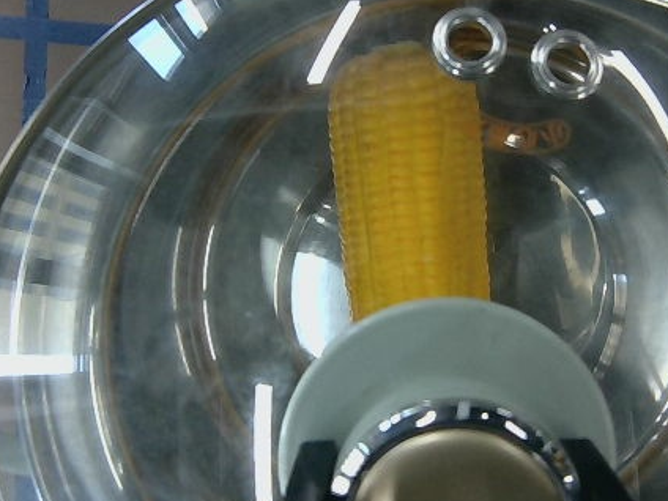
| which farther point (356,479) or point (95,196) | point (95,196) |
| depth to point (25,424) | 0.207 meters |
| camera depth of point (148,397) | 0.241 meters |
| point (489,63) distance from viewpoint | 0.212 meters |
| point (208,489) range from camera | 0.251 meters |
| point (104,178) camera depth | 0.200 meters |
